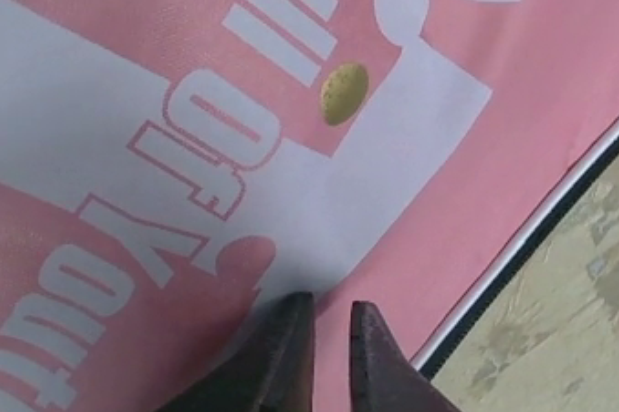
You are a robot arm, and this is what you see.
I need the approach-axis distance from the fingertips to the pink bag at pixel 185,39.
0.015 m
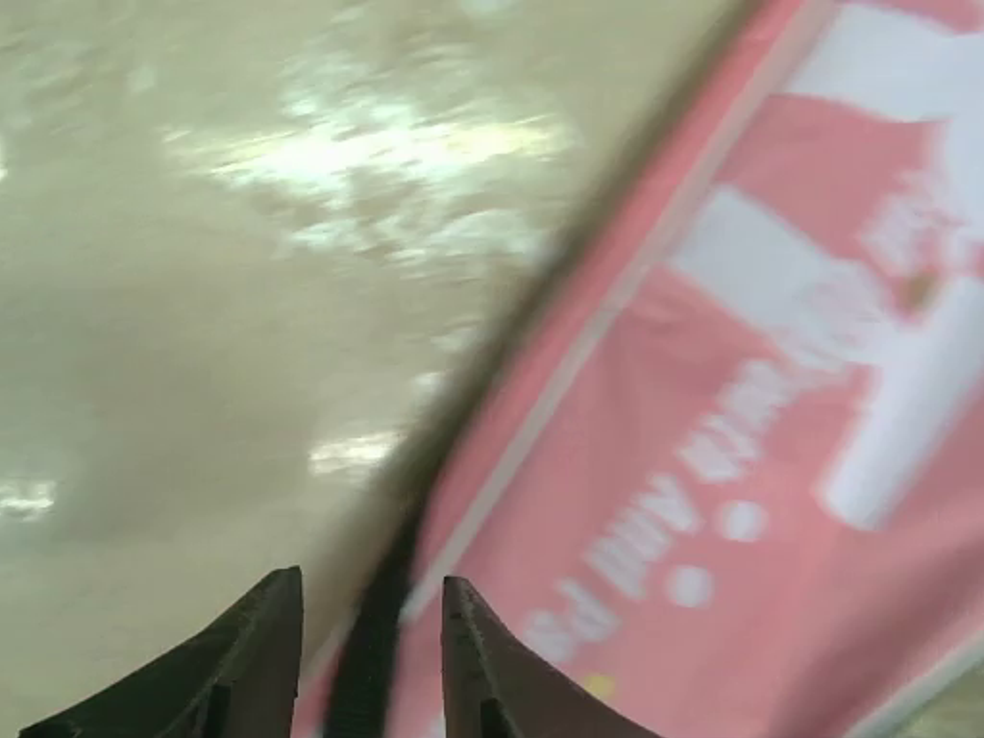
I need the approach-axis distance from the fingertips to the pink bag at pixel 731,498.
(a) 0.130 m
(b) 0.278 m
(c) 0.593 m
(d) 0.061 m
d
